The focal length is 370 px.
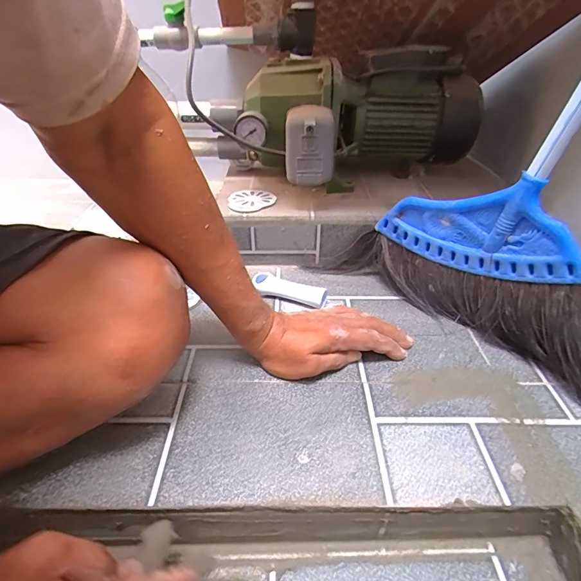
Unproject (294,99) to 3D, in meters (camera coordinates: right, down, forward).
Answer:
(0.006, -0.281, 0.550)

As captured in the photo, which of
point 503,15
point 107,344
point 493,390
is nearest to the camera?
point 107,344

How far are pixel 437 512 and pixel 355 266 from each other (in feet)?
1.15

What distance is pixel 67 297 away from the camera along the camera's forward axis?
0.28 metres

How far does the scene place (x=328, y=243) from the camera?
58.8 centimetres

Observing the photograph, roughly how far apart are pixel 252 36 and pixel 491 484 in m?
0.64

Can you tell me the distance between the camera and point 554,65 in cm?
54.6

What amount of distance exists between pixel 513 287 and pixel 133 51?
0.43 m

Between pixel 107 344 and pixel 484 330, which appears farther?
pixel 484 330

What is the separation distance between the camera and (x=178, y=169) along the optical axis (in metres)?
0.29

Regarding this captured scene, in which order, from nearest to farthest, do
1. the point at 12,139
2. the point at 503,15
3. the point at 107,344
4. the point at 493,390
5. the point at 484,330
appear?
the point at 107,344
the point at 493,390
the point at 484,330
the point at 503,15
the point at 12,139

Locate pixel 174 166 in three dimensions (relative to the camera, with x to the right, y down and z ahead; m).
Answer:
(-0.090, -0.097, 0.290)

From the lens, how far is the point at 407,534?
34.0 centimetres

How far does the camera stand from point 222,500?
12.42 inches

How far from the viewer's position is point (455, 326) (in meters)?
0.49

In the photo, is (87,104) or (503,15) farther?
(503,15)

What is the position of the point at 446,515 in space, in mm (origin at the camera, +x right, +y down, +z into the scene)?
(135, 194, 322)

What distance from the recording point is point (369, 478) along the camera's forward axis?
13.03 inches

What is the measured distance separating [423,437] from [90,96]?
0.39 m

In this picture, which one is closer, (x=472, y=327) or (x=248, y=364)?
(x=248, y=364)

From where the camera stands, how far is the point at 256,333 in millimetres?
398

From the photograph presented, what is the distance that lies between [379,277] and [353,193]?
0.515 ft

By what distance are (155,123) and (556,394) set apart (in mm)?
475
